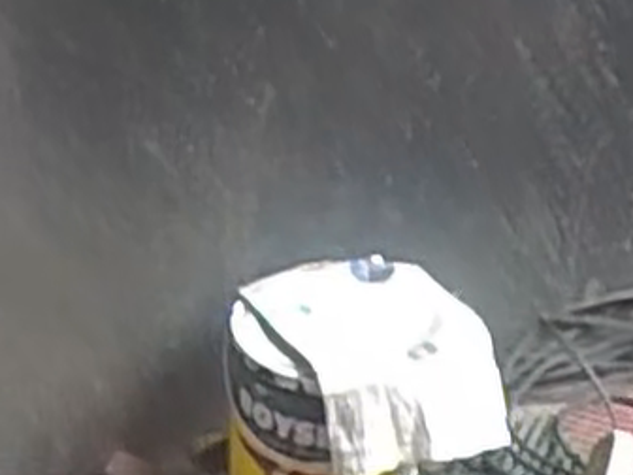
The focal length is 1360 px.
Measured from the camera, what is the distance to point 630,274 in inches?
55.89

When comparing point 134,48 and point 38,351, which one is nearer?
point 134,48

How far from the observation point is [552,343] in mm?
1419

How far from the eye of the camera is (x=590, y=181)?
1.36 metres

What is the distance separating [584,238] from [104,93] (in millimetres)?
527

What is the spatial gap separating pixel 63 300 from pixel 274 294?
0.21m

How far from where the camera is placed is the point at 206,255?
1.26 metres

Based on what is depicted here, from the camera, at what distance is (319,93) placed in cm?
120.8

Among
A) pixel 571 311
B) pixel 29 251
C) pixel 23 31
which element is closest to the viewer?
pixel 23 31

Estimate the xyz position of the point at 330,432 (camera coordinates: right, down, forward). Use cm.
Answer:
(1.1, 15.5, 107.7)

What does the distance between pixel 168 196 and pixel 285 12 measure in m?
0.20

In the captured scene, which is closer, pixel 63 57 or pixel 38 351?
pixel 63 57

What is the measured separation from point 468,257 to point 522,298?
0.269 ft

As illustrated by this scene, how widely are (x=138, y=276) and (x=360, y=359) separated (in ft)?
0.89

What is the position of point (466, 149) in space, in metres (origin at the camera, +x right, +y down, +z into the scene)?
(0.140, -0.082, 1.294)

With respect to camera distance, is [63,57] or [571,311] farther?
[571,311]

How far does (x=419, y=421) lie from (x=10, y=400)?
0.42 meters

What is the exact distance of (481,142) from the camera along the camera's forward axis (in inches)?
51.26

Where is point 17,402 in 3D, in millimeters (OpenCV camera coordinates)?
(-284, 157, 1269)

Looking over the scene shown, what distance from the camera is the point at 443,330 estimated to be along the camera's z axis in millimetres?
1126

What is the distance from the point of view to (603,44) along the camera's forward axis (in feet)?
4.24

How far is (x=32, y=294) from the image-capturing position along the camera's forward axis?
1.23 metres

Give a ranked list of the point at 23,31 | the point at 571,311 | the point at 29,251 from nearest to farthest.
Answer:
1. the point at 23,31
2. the point at 29,251
3. the point at 571,311
